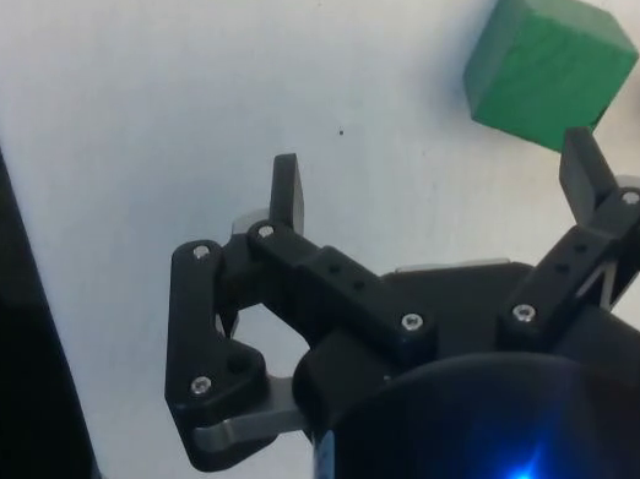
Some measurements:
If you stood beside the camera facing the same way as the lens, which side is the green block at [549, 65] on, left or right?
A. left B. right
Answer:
B.
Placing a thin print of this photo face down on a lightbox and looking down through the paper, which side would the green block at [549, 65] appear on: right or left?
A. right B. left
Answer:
B.
